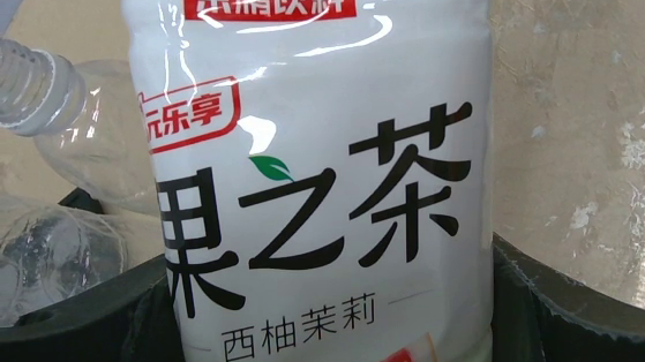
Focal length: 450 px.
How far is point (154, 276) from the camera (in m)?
0.094
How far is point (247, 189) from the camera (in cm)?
7.4
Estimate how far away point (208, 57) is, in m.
0.069
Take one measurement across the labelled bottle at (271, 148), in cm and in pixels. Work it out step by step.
Actual size ≈ 5.9 cm
Endpoints: (150, 148), (487, 148)
Apparent size = 487 − 150 = 337 px
